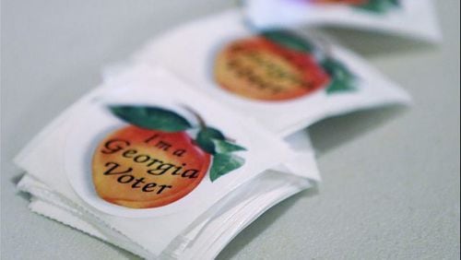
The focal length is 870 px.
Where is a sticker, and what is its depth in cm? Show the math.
Location: (161, 147)
Edges: (65, 145), (290, 150)
Span in pixels = sqrt((290 - 65)^2 + (150 - 145)^2) = 225 px
Actual span ≈ 4.9 cm
Depth = focal length * actual span / span in pixels = 870 * 4.9 / 225 = 18.9 cm
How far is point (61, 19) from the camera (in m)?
0.230
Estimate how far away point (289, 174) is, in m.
0.190
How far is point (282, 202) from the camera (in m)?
0.192
